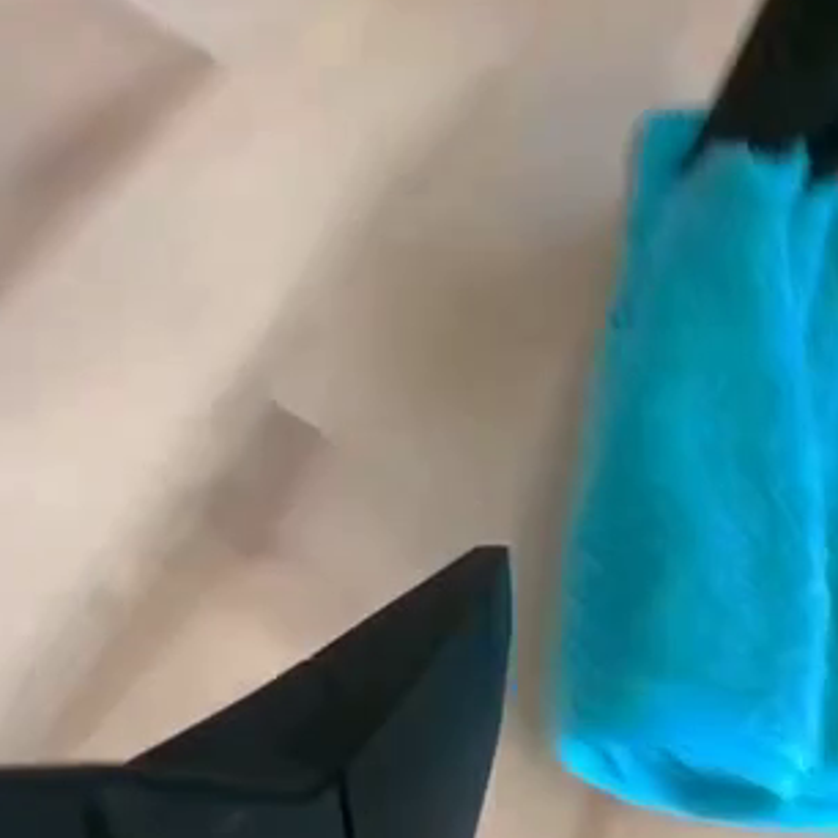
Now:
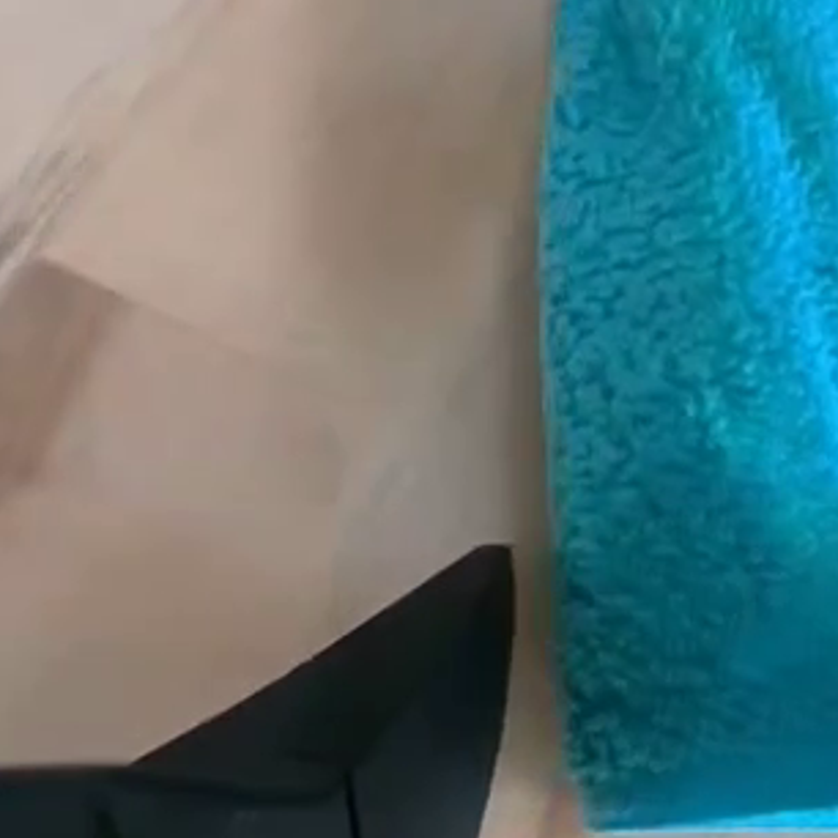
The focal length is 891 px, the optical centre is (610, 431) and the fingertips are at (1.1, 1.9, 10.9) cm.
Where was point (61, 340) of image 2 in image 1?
[283, 464]
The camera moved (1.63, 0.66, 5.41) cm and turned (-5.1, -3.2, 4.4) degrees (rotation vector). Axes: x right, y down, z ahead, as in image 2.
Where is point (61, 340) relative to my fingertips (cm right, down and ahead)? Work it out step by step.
Same point in image 1: (283, 464)
Lens distortion: small
With the camera's turn undone = (283, 464) rotated by (5.1, 3.2, -4.4) degrees = (339, 407)
Parallax in x = 339 - 61 = 278 px
Pixels from centre = 339 - 610 = -271 px
Depth = (focal length × move right - pixels from centre × move ahead) / parallax = (891 × 1.63 - (-271) × 5.41) / 278 = (1452.33 - (-1466.11)) / 278 = 2918.44 / 278 = 10.5 cm
Right of the camera = (x - centre x) × depth / focal length = (61 - 610) × 10.5 / 891 = -6.5 cm
Down from the camera = (y - centre y) × depth / focal length = (340 - 431) × 10.5 / 891 = -1.1 cm
From the fingertips = (right, down, depth) - fingertips = (-6.5, -1.1, 10.5) - (1.1, 1.9, 10.9) = (-7.6, -3.0, -0.4) cm
Would closing now pinch that exact spot? no
